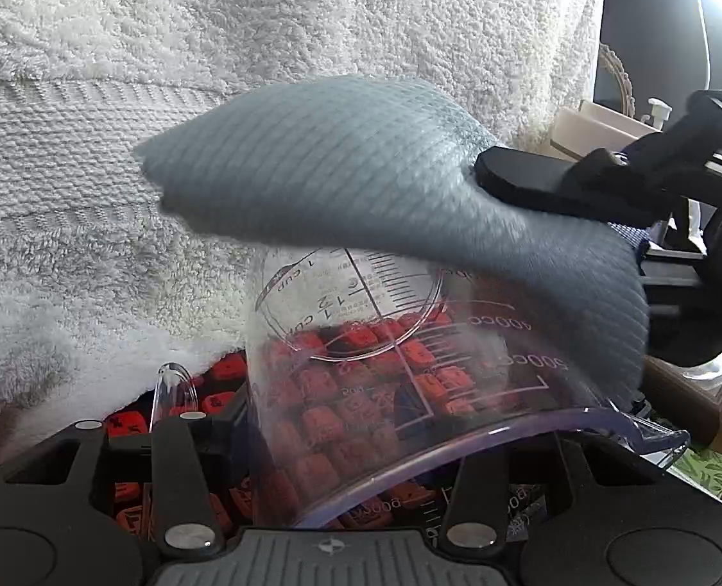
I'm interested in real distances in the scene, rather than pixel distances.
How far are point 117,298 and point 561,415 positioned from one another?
0.498ft

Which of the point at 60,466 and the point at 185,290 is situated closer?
the point at 60,466

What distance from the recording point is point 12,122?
0.358 feet

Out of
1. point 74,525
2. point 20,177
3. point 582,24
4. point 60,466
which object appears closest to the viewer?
point 74,525

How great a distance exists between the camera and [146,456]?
0.087 meters

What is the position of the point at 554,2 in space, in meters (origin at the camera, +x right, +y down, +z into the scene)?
(0.151, -0.217, 0.292)

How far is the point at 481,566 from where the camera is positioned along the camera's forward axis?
54mm

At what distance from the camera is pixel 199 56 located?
150mm

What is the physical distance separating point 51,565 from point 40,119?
0.129 meters

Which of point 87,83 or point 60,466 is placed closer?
point 60,466

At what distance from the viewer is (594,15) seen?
333 mm

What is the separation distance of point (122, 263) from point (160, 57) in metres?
0.075

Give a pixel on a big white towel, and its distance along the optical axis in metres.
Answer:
[141,63], 0.135 metres

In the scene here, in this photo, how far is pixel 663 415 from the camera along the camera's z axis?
27.7cm

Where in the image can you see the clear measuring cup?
(398, 383)

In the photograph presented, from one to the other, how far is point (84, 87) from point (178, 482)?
0.124 m

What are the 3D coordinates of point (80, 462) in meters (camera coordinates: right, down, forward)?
(-0.050, 0.031, 0.072)

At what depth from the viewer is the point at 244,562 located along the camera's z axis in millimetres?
55

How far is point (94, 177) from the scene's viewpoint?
13.7 cm
